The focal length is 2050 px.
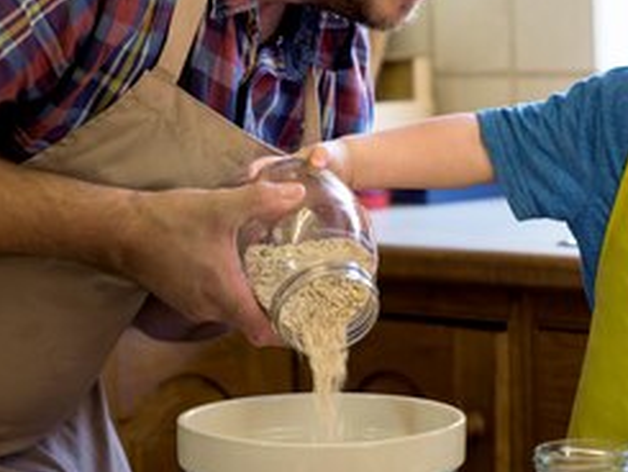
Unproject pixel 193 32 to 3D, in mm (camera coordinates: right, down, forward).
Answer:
(-93, -157, 1579)

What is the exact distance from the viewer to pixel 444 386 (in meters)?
2.53

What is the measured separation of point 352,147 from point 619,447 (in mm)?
591

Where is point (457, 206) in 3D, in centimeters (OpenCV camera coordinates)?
(21, -4, 300)

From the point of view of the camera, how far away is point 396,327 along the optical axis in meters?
2.58

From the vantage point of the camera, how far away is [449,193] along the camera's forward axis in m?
3.07

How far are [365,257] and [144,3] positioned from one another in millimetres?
297

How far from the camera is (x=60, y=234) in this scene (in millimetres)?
1508

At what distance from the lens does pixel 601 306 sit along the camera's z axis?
172cm

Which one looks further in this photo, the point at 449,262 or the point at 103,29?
the point at 449,262

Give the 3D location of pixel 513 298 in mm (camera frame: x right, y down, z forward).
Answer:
(237, 74, 2440)

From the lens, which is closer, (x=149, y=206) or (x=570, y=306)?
(x=149, y=206)

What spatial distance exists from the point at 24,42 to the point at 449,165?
1.73 ft

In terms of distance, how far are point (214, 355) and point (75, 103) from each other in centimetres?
114

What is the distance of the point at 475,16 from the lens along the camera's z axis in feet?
10.7

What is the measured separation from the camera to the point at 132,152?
61.5 inches

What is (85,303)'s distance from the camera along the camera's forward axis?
5.27ft

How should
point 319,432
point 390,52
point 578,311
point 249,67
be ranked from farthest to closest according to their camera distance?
point 390,52 > point 578,311 > point 249,67 > point 319,432

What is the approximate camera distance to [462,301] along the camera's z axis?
2500mm

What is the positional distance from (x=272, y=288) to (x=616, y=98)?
57cm

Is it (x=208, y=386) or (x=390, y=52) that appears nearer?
(x=208, y=386)

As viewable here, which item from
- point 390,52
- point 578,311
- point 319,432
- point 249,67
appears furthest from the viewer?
point 390,52

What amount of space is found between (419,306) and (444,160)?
2.31ft
